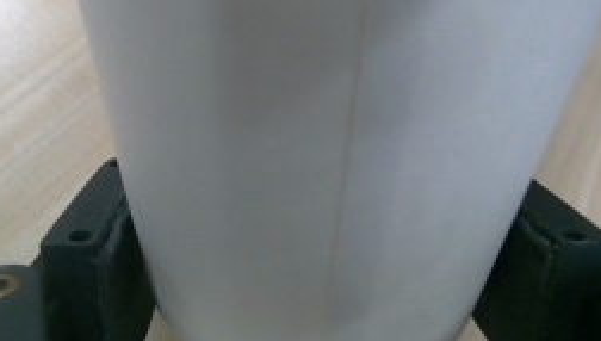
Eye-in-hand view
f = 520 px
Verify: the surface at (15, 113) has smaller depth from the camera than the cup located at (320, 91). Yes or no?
No.
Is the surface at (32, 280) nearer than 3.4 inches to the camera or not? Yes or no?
Yes.
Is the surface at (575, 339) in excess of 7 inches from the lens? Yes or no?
No.
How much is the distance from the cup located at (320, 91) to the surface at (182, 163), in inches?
0.7 inches.
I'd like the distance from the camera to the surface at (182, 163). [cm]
5.4 centimetres.
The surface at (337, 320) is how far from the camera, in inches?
2.6 inches.
